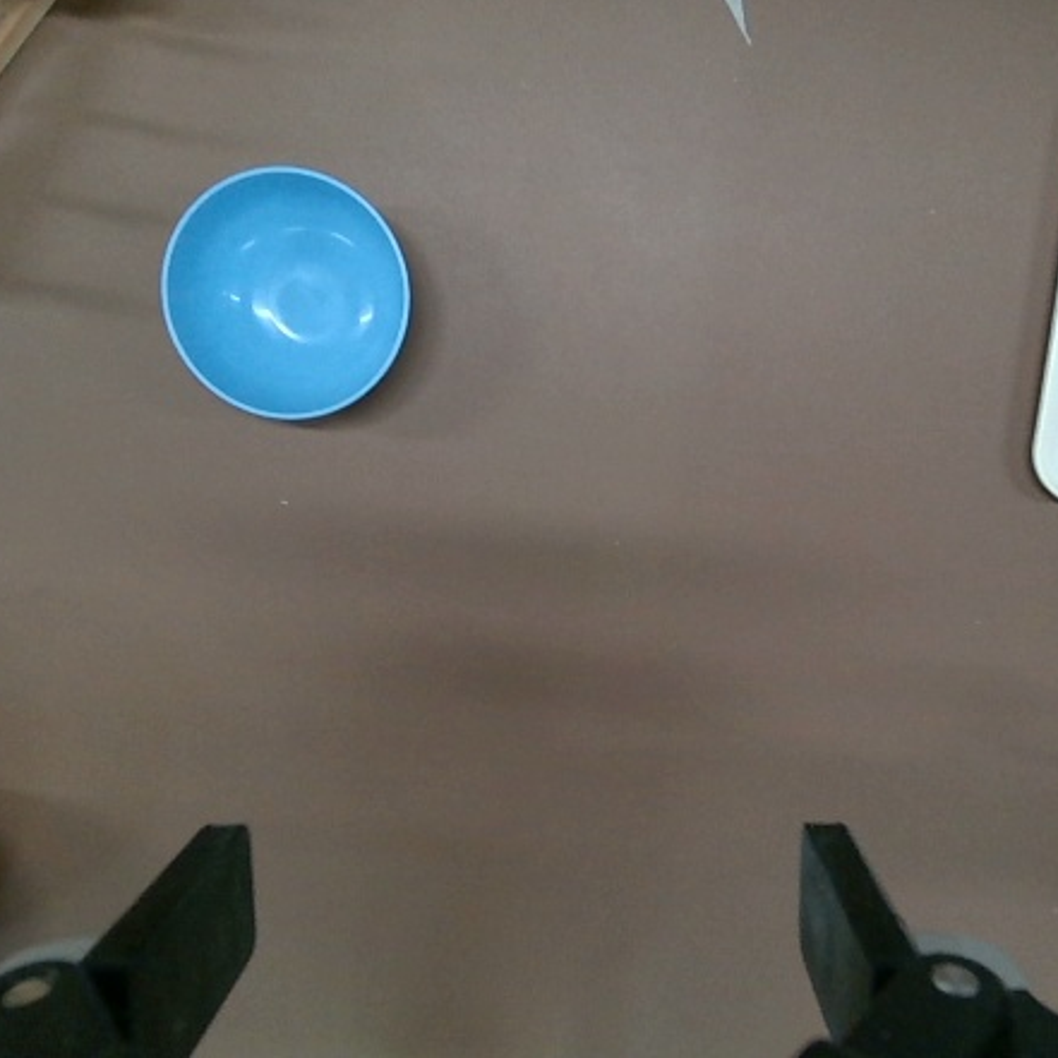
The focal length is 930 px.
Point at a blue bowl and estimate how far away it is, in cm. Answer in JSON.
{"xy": [284, 284], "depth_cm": 53.8}
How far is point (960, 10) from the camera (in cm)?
53.2
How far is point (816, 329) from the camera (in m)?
0.56
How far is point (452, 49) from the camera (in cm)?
53.2
